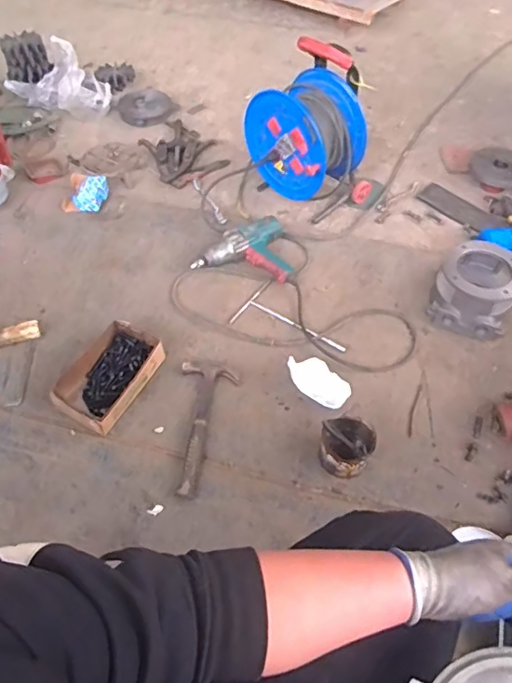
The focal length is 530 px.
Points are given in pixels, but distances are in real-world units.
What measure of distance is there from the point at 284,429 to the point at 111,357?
0.421m

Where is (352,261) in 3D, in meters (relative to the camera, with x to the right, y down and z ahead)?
(0.258, -0.215, 1.416)

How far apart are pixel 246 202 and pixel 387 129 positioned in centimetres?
65.1

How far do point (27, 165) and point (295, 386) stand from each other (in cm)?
114.7

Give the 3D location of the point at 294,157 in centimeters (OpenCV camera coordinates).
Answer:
(10.4, -49.4, 142.2)

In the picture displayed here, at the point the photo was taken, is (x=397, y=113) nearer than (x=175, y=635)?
No

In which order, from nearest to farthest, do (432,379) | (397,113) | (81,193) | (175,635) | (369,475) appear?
(175,635)
(369,475)
(432,379)
(81,193)
(397,113)

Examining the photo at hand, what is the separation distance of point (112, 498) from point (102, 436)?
5.20 inches

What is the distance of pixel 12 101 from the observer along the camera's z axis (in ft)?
6.275

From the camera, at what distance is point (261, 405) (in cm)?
114.4

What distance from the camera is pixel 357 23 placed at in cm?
232.6

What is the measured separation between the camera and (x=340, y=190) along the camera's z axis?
1539mm

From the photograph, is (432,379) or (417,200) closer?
(432,379)

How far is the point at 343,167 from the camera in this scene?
1.478m

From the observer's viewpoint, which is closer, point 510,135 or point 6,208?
point 6,208

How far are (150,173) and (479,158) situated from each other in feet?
3.379

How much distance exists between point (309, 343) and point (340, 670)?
79.4cm

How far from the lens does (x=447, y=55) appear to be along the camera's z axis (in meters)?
2.187

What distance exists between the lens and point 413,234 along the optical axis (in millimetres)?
1508

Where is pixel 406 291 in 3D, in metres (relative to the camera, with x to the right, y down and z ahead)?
(0.382, -0.127, 1.345)

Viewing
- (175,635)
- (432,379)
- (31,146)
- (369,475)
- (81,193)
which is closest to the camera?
(175,635)

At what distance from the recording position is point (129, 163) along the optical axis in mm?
1656

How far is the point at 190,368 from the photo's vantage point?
46.19 inches
